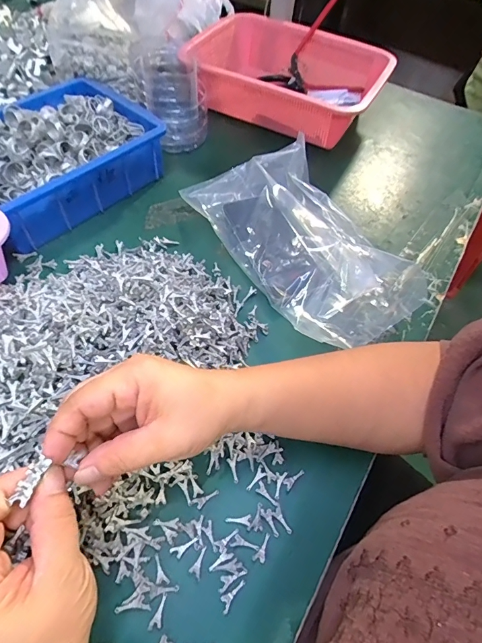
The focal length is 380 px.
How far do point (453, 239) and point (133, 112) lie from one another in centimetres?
45.0

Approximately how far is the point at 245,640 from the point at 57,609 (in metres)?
0.14

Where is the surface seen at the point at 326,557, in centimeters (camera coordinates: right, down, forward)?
(6.6, 18.1, 29.2)

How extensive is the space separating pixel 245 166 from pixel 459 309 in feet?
4.03

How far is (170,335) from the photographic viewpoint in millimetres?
345

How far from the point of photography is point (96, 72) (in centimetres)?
52.5

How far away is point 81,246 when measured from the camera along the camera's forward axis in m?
0.45

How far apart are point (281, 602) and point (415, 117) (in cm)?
71.5

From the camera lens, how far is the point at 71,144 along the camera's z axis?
44.2 cm

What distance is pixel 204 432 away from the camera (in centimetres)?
23.4

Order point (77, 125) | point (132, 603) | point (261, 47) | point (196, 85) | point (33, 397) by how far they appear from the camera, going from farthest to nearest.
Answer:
point (261, 47), point (196, 85), point (77, 125), point (33, 397), point (132, 603)

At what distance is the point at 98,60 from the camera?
20.76 inches

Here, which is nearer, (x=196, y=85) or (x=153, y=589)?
(x=153, y=589)

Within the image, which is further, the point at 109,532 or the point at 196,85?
the point at 196,85

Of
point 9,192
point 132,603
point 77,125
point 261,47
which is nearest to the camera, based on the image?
point 132,603

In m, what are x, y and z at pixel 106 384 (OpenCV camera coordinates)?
(-0.076, 0.036, 0.216)

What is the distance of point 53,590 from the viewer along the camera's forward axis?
0.19m

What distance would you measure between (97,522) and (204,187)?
39.8 centimetres

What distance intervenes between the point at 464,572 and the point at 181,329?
259 mm

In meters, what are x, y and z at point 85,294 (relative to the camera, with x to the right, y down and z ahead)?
(-0.144, -0.025, 0.351)

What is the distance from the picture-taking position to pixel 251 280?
16.85 inches

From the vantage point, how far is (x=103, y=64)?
1.731 feet

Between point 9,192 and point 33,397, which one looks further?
point 9,192
